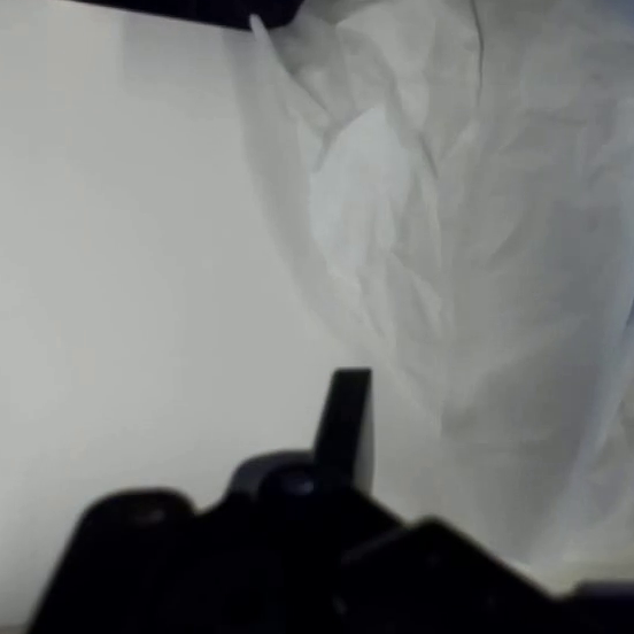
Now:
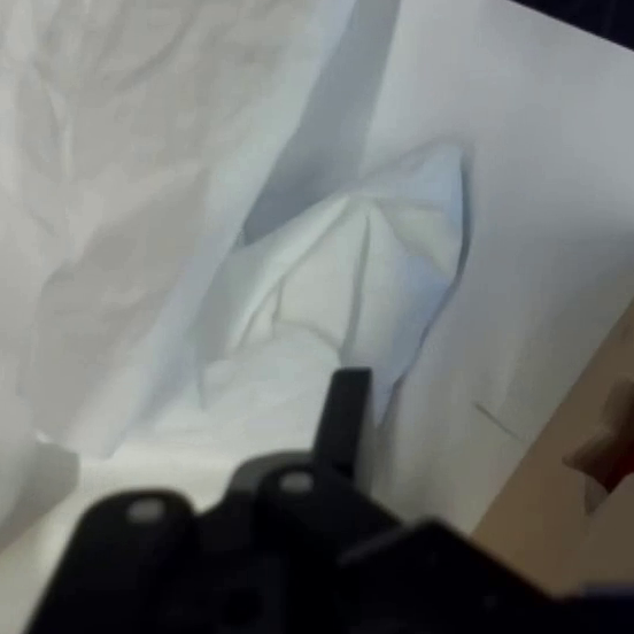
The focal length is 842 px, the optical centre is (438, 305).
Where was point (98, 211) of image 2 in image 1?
[487, 365]
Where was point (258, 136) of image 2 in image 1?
[621, 283]
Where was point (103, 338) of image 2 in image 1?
[531, 468]
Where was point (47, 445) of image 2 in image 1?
hidden
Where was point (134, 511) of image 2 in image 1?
on the gripper
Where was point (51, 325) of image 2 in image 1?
[470, 464]
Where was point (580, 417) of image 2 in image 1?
out of view
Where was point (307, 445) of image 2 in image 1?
out of view
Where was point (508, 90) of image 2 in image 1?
out of view
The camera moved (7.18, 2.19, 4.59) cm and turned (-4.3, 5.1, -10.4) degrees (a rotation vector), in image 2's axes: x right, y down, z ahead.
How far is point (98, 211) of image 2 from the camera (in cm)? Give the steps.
Match in image 1: (487, 365)
Lens distortion: small
With the camera's turn undone = (487, 365) rotated by (4.3, -5.1, 10.4) degrees = (406, 303)
Parallax in x = 406 - 98 = 308 px
Pixels from centre = 406 - 438 = -32 px
Depth = (focal length * move right - pixels from centre * move ahead) / parallax = (842 * 7.18 - (-32) * 4.59) / 308 = (6045.56 - (-146.88)) / 308 = 6192.44 / 308 = 20.1 cm
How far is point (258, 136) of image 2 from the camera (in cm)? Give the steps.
Match in image 1: (621, 283)
Lens distortion: small
With the camera's turn undone = (621, 283) rotated by (4.3, -5.1, 10.4) degrees = (551, 247)
Parallax in x = 551 - 258 = 293 px
Pixels from centre = 551 - 438 = 113 px
Depth = (focal length * move right - pixels from centre * move ahead) / parallax = (842 * 7.18 - 113 * 4.59) / 293 = (6045.56 - 518.67) / 293 = 5526.89 / 293 = 18.9 cm
